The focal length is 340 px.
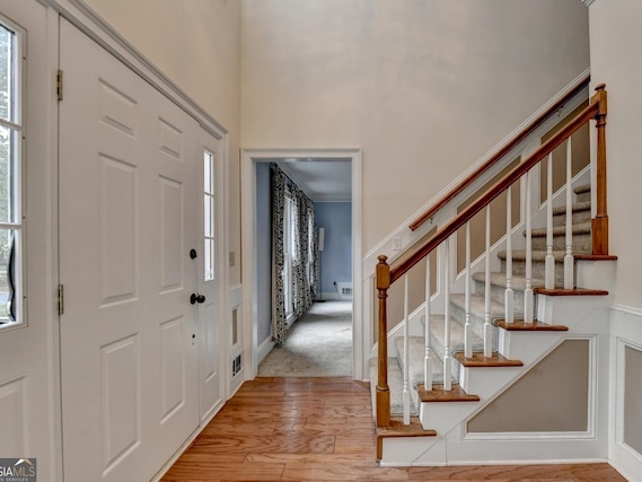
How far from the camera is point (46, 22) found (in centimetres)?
116

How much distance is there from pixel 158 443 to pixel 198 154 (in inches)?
65.9

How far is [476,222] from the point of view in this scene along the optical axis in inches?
110

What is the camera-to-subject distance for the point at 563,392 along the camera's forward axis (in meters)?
1.79

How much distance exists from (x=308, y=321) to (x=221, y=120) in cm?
365

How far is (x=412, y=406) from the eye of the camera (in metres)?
1.97

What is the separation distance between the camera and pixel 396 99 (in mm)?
2830

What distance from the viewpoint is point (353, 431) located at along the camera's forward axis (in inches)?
83.3

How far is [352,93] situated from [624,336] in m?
2.46

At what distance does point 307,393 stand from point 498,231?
2.06 m

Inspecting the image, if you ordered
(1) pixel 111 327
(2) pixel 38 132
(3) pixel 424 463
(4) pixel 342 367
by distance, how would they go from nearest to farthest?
(2) pixel 38 132 → (1) pixel 111 327 → (3) pixel 424 463 → (4) pixel 342 367

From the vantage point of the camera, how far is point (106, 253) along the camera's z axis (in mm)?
1410

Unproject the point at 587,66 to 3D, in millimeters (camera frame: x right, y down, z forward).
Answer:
(2253, -1479, 2799)

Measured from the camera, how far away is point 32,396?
43.2 inches

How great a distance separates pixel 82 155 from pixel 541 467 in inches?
103

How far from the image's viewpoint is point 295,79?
2.89 m

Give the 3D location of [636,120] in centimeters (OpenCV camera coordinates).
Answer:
(155, -59, 162)

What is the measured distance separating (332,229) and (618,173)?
613cm

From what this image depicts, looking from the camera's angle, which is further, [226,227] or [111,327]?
[226,227]

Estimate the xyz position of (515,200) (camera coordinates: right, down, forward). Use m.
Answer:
(1.66, -0.35, 2.83)

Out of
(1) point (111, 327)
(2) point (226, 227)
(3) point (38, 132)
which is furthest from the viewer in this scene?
(2) point (226, 227)

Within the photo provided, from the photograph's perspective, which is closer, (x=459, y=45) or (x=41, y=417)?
(x=41, y=417)
